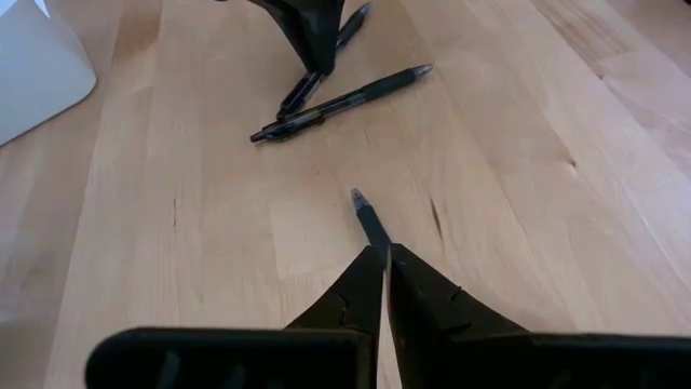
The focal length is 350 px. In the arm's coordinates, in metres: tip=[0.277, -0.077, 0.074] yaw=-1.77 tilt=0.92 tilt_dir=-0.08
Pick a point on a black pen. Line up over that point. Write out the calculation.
Black pen: pixel (284, 129)
Spot straight below the gripper: (394, 321)
Offset right in the picture ~ -0.069 m
Offset up in the picture ~ 0.133 m
Picture right, in the arm's axes = (cos(yaw), sin(yaw)) = (cos(-1.77), sin(-1.77)) = (-0.198, -0.980)
Picture up, in the arm's axes = (-sin(yaw), cos(yaw)) = (0.980, -0.198)
Move = offset right * picture right + offset up * picture up = -0.069 * (-0.198, -0.980) + 0.133 * (0.980, -0.198) = (0.144, 0.041) m
New position = tip + move = (0.277, -0.077) + (0.144, 0.041) = (0.421, -0.036) m
Distance to move = sqrt(0.144**2 + 0.041**2) = 0.150 m
Lined up before moving (within 0.02 m)? 0.150 >= 0.02, so no
